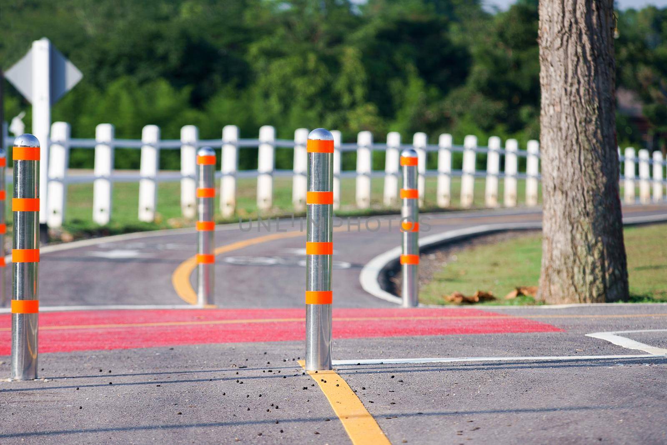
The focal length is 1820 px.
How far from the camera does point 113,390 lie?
8.84m

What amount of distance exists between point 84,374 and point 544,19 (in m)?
7.33

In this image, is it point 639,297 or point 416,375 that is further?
point 639,297

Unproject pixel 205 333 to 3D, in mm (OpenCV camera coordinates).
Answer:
(-873, 752, 12406)

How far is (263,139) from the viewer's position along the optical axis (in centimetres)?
3422

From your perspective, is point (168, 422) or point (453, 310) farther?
point (453, 310)

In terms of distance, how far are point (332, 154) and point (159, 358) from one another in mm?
1823

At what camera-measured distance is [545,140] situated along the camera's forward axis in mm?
16047

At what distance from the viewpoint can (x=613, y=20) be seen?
51.8 ft

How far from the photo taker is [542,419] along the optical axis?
23.6 ft

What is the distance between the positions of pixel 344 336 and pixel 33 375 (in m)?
2.72

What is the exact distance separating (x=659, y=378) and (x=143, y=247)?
16696 millimetres

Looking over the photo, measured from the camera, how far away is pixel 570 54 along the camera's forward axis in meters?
15.5

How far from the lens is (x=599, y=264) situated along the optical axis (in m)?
15.6

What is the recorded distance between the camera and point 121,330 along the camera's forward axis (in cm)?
1286

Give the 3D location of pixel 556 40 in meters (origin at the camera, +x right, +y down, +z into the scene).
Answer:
(1.91, -1.56, 15.63)

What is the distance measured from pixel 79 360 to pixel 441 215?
84.8 feet

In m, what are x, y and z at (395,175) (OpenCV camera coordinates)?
(1.32, -0.99, 38.44)

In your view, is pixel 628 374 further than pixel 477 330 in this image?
No

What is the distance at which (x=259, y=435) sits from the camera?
716cm

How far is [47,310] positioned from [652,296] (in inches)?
222

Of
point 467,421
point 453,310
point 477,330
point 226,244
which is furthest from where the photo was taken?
point 226,244

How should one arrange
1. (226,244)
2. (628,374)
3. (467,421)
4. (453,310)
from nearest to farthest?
1. (467,421)
2. (628,374)
3. (453,310)
4. (226,244)
